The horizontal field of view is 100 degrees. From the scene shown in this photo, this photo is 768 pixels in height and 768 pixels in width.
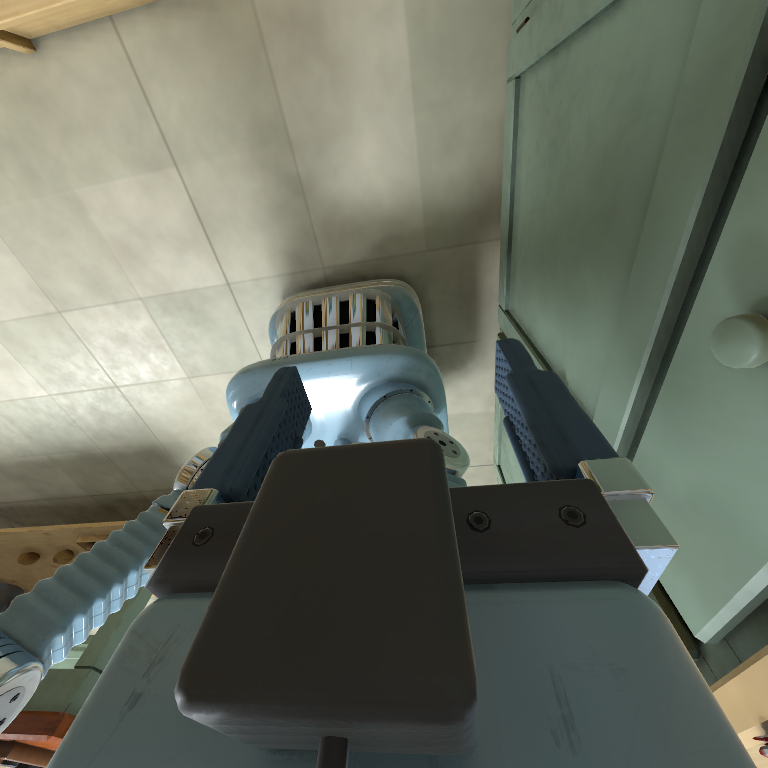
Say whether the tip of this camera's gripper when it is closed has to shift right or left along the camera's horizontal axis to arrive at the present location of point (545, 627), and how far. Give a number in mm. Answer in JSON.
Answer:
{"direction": "right", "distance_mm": 18}

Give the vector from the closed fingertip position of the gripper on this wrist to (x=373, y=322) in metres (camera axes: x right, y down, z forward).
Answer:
(-0.031, -0.145, 0.608)

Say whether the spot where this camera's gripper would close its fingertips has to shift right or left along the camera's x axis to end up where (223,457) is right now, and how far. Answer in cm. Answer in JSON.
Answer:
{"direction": "left", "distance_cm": 6.0}

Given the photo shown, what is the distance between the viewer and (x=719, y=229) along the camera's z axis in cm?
24.1

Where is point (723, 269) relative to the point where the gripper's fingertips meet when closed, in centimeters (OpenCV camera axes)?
(23.0, -7.6, 6.2)

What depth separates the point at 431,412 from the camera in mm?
618

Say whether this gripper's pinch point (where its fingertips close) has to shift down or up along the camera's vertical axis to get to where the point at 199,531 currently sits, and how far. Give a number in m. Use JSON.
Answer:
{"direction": "down", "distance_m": 0.037}

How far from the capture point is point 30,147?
803 millimetres

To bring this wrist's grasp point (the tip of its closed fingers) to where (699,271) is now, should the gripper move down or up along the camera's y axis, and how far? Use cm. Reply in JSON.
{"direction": "up", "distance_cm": 9.0}

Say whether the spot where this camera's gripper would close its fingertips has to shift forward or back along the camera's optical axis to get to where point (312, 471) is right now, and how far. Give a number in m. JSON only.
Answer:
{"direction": "back", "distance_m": 0.105}

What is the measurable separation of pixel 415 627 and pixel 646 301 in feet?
1.23

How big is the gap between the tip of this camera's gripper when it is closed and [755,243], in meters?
0.24

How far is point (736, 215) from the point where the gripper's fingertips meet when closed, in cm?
25.3

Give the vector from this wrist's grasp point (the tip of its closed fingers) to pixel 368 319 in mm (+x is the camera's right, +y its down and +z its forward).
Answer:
(-45, -159, 640)

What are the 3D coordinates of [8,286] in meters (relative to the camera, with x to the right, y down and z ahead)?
(-1.201, -0.312, 1.015)

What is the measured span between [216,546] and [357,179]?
3.043 ft

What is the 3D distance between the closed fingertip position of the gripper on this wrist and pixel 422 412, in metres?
0.45

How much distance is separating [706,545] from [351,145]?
3.088 ft

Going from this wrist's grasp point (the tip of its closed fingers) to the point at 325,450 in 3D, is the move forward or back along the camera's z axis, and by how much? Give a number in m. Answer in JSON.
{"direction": "back", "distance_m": 0.101}

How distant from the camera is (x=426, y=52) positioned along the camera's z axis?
2.217ft
